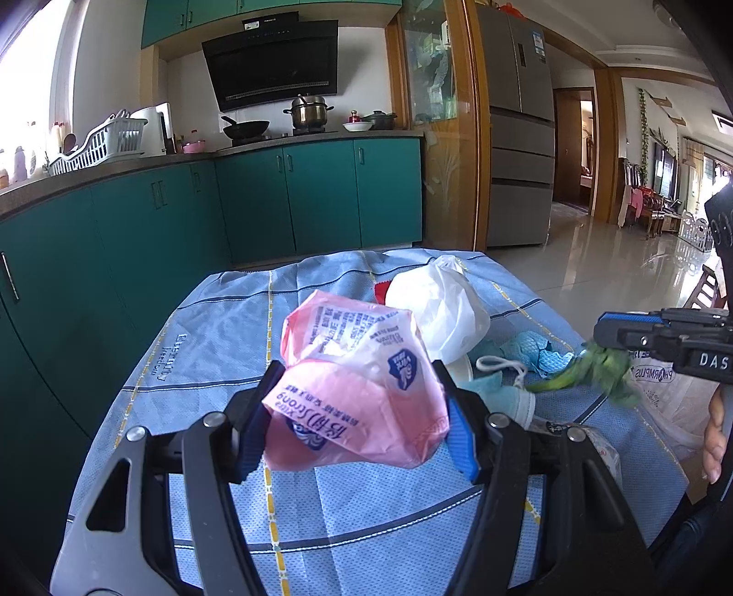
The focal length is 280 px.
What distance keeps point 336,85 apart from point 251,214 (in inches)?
46.14

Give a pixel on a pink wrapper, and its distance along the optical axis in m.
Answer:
[358, 390], 0.083 m

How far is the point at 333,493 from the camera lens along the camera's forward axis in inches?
6.01

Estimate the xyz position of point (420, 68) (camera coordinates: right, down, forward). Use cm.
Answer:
(41.8, -144.8, 133.1)

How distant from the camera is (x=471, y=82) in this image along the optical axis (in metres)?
0.910

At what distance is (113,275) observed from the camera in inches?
21.97

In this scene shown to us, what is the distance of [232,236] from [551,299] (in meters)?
1.916

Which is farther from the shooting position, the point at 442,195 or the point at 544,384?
the point at 442,195

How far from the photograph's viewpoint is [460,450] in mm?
73

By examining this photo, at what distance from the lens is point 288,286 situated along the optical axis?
0.410 metres

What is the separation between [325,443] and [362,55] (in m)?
2.484

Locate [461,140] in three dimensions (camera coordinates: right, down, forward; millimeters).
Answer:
(520, -752, 1161)

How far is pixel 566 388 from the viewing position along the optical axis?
197 mm

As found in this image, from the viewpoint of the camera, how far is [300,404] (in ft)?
0.259

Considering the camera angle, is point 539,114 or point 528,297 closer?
point 528,297

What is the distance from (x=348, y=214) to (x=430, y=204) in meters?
0.527

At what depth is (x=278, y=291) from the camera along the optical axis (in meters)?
0.401

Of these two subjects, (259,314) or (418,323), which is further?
(259,314)
